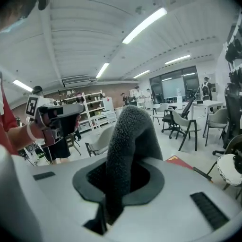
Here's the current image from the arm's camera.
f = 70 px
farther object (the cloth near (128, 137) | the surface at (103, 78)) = The surface at (103, 78)
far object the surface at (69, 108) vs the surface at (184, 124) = The surface at (184, 124)
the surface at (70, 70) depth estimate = 7 feet
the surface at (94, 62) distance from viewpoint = 7 feet
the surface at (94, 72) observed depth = 10 feet
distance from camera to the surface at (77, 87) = 11 feet
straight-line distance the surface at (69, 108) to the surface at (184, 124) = 5 feet
